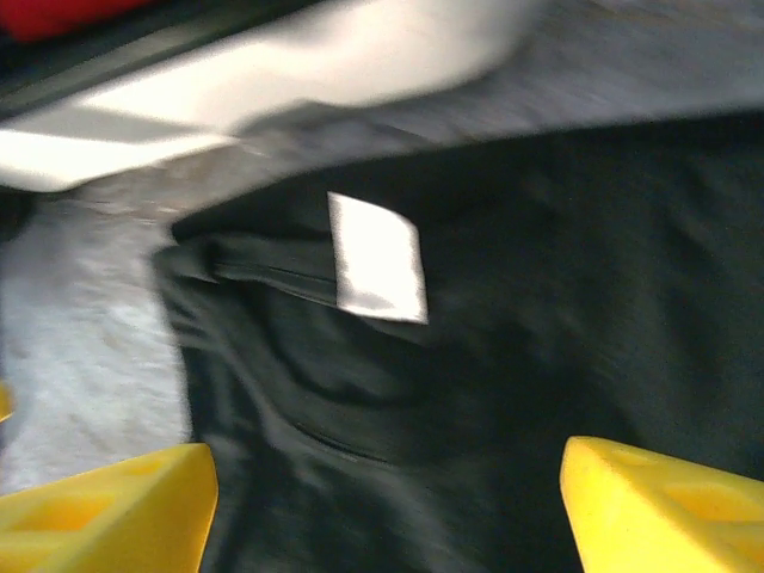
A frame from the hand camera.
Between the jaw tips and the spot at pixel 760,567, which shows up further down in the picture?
the spot at pixel 760,567
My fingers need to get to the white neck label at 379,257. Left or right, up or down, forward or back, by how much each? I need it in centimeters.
0.2cm to the left; 0.6cm up; 9.6cm forward
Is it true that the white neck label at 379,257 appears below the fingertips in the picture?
no
